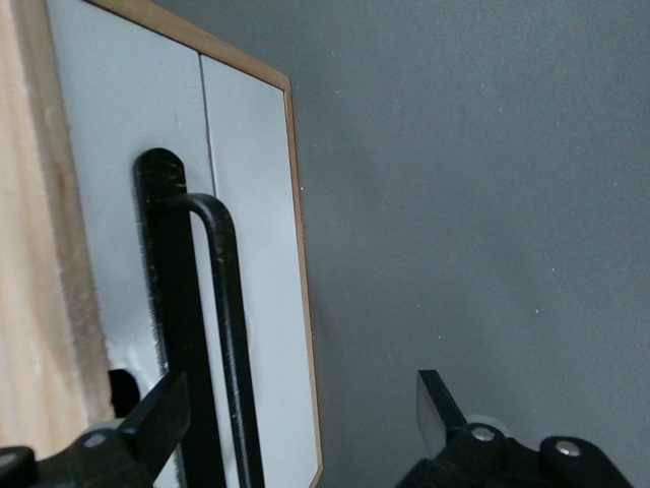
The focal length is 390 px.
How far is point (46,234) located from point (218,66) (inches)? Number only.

5.4

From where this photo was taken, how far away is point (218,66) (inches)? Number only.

8.8

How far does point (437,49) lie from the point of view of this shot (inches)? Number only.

10.8

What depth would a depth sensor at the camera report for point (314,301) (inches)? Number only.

13.4

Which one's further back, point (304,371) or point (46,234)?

point (304,371)

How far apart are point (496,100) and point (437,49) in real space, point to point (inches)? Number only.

2.1

